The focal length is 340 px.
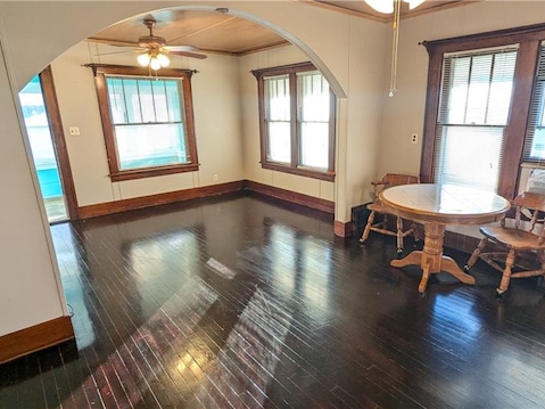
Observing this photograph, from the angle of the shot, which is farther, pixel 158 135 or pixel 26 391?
pixel 158 135

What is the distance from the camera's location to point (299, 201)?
18.4 ft

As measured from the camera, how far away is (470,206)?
2.56 m

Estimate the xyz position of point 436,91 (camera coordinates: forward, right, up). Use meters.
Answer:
(3.48, 1.74, 1.19)

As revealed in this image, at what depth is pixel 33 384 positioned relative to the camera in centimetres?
207

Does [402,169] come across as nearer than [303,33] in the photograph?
No

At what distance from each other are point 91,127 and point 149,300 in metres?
3.27

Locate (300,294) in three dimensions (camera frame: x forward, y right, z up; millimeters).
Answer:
(2857, 246, -756)

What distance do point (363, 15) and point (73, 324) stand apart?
12.7ft

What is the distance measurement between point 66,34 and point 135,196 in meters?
3.87

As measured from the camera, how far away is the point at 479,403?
5.61 ft

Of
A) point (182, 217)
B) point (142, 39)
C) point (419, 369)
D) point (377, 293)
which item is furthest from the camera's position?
point (182, 217)

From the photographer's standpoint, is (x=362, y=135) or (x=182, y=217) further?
(x=182, y=217)

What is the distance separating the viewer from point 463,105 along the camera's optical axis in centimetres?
334

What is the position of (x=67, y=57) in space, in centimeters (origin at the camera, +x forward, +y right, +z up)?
(470, -267, 193)

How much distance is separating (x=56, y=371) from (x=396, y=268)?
275cm

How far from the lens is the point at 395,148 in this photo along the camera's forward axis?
158 inches

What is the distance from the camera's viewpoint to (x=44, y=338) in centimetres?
234

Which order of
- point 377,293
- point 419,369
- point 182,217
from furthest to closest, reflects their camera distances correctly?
point 182,217, point 377,293, point 419,369

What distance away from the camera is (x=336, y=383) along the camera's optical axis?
191 cm

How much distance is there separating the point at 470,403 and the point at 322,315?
1.09m

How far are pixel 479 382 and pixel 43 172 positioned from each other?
8.54m

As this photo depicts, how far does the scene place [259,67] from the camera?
5.69 metres
